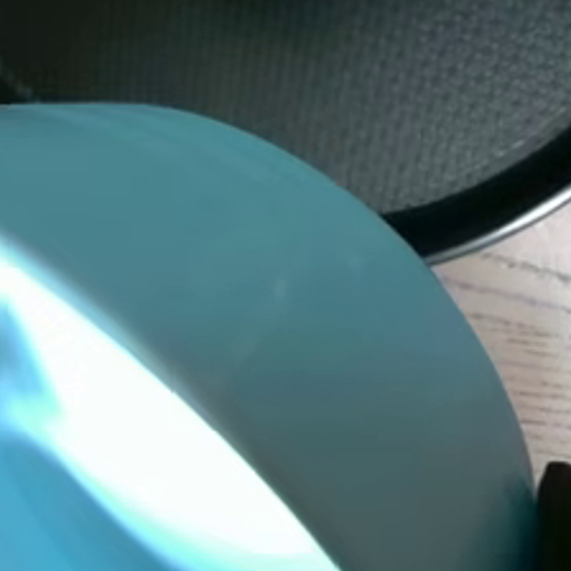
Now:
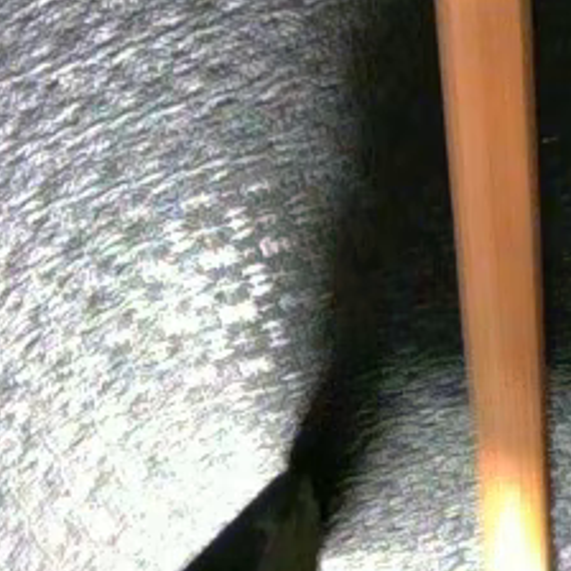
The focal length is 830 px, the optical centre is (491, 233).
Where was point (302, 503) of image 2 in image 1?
on the gripper
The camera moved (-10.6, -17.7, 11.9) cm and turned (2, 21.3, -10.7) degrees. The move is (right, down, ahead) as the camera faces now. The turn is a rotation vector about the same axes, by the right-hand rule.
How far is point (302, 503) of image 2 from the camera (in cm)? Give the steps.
Same point in image 1: it moves with the camera, so can't triangulate
Depth ≈ 8.9 cm
